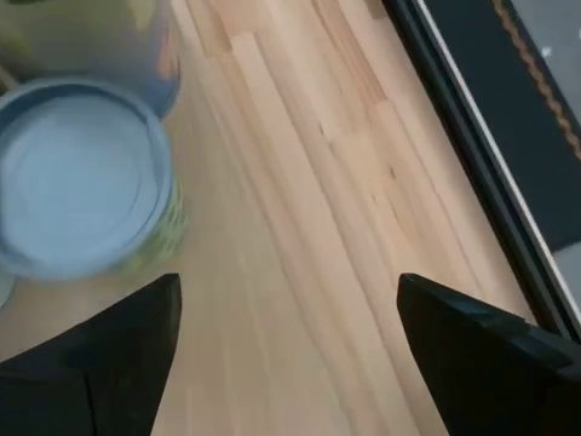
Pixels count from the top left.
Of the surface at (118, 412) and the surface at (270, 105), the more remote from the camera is the surface at (270, 105).
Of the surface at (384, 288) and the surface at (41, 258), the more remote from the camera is the surface at (384, 288).
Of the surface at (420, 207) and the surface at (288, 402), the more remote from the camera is the surface at (420, 207).
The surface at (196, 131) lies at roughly 13.2 inches from the camera.
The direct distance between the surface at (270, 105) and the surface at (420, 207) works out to 6.3 inches.
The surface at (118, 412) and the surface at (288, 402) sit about 10.2 inches from each other.
